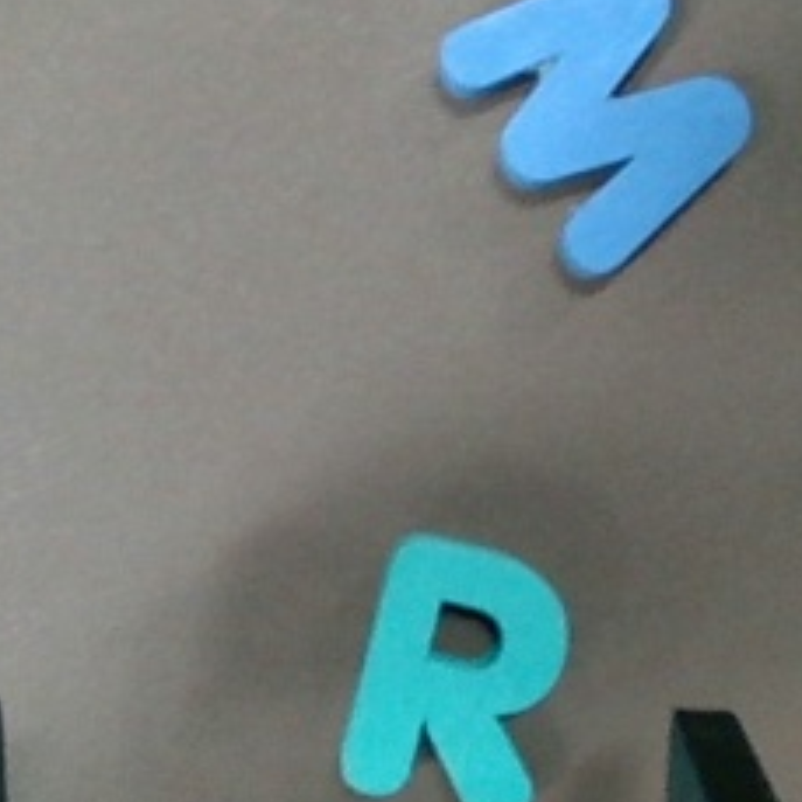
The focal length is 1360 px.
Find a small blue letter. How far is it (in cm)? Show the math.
Pixel: (436, 695)
Edges: (368, 658), (542, 700)
Size in the image = sqrt((542 - 368)^2 + (700 - 658)^2) = 179 px
Real size ≈ 2.3 cm
Distance from the camera = focal length * real size / size in the image = 1360 * 2.3 / 179 = 17.5 cm
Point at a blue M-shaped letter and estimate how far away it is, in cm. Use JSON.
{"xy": [576, 36], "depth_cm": 18.1}
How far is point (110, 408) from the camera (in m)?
0.184
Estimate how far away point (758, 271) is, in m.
0.187
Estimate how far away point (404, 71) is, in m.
0.187
